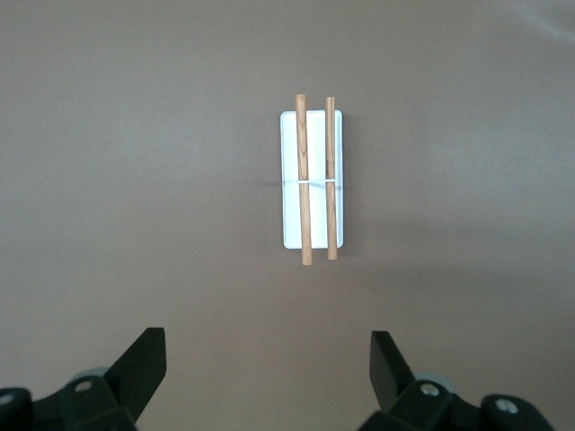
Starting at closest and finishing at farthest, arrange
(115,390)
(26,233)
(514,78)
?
(115,390) < (514,78) < (26,233)

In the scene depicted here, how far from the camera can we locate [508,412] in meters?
0.094

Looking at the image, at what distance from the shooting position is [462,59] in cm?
58.8

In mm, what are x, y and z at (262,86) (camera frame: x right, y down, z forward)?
(-48, -232, 606)

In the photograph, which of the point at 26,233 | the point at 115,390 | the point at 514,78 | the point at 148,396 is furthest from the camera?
the point at 26,233

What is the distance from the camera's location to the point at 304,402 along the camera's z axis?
0.669 metres

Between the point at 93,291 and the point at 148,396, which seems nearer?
the point at 148,396

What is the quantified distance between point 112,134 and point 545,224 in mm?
792

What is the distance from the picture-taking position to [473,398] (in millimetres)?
655

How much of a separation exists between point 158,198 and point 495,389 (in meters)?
0.723

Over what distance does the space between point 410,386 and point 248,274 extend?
54.8cm

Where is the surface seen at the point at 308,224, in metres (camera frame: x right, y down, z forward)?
(0.026, 0.007, 0.505)

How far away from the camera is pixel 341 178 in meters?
0.616

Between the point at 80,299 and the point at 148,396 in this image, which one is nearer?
the point at 148,396

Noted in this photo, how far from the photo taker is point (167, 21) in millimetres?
600

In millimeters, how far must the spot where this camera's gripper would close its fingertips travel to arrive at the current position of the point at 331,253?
376

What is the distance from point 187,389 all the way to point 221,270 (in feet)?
0.818

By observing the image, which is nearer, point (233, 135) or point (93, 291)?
point (233, 135)

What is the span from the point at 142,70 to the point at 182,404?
63.3cm

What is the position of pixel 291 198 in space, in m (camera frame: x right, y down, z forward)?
(0.002, -0.036, 0.616)

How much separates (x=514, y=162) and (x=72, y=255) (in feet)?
2.699

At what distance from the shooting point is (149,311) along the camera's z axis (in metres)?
0.660

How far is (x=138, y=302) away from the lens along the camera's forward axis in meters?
0.659

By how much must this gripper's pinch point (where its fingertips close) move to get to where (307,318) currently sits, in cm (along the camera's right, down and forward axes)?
(4.3, 12.3, 48.6)

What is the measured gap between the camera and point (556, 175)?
60.3 cm

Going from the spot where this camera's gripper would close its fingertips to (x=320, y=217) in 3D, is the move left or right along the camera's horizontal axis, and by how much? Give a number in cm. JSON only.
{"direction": "right", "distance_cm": 6.3}

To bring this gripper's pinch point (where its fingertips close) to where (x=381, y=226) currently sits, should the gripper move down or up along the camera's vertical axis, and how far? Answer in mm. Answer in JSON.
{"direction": "up", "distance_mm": 49}
